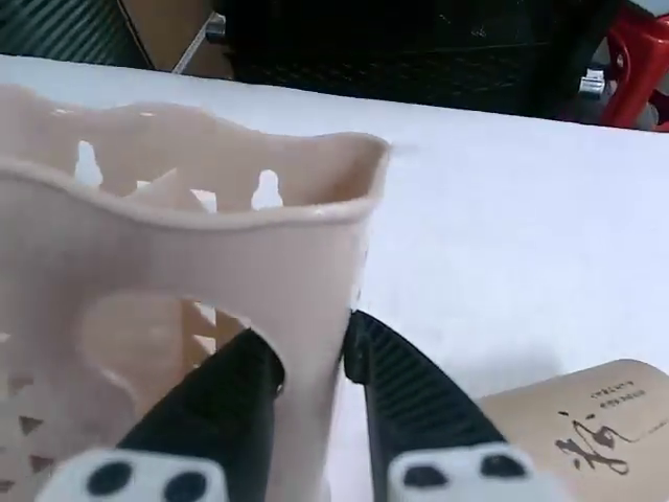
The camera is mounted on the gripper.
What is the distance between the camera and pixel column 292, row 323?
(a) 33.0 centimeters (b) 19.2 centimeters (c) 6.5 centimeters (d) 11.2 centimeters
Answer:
d
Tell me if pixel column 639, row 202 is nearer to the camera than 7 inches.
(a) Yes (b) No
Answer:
b
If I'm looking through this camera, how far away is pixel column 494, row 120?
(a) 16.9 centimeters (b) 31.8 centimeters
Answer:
b
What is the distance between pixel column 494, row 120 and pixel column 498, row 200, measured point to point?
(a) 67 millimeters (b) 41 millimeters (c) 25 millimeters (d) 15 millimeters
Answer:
a
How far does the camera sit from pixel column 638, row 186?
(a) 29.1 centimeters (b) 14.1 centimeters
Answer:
a
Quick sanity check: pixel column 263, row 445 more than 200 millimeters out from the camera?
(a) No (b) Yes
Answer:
a
